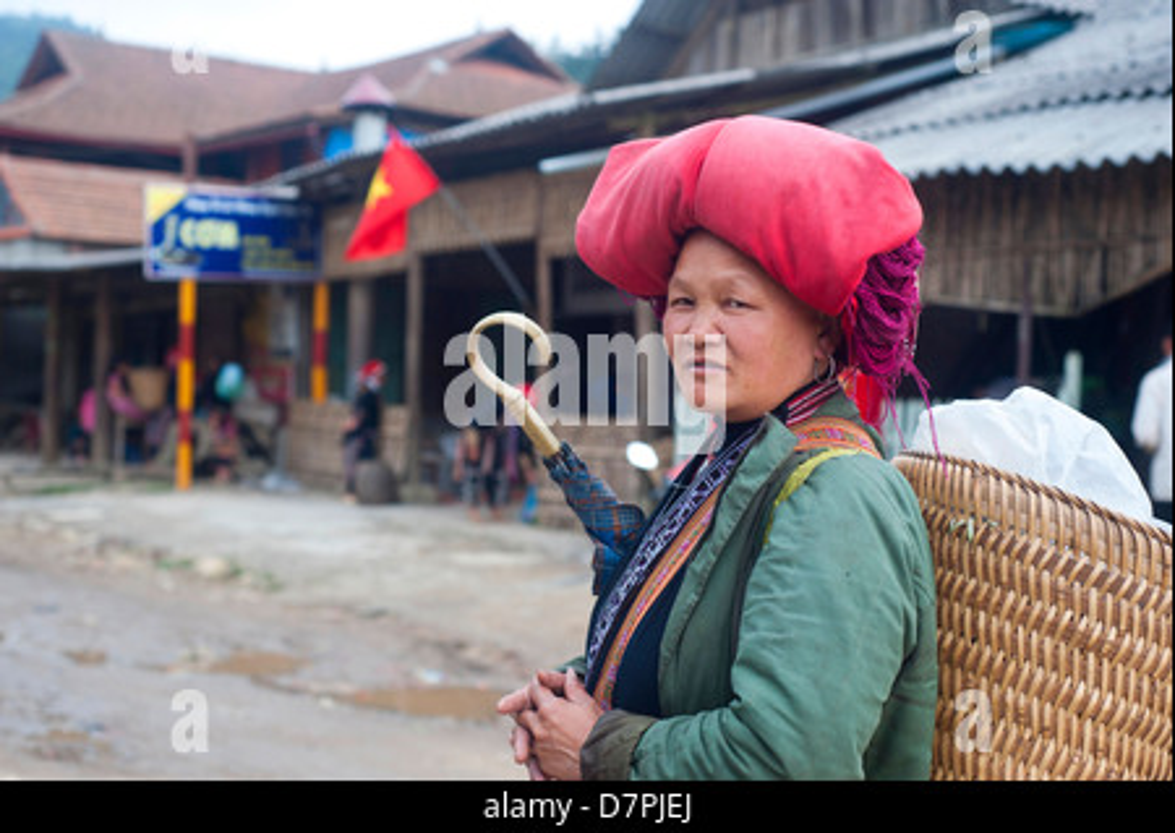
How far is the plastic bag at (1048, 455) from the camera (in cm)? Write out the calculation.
Opposite edges: (909, 443), (1158, 522)
Real span ≈ 32.1 cm
Span in the image = √((1158 − 909)² + (522 − 443)²) = 261 px
Focal length ≈ 1180 px
Distance = focal length × real span ÷ span in the image = 1180 × 32.1 ÷ 261 = 145.1 cm
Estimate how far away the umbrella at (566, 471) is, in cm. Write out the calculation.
Opposite edges: (485, 316), (622, 566)
Real span ≈ 40.0 cm
Span in the image = √((622 − 485)² + (566 − 316)²) = 285 px
Distance = focal length × real span ÷ span in the image = 1180 × 40.0 ÷ 285 = 165.6 cm
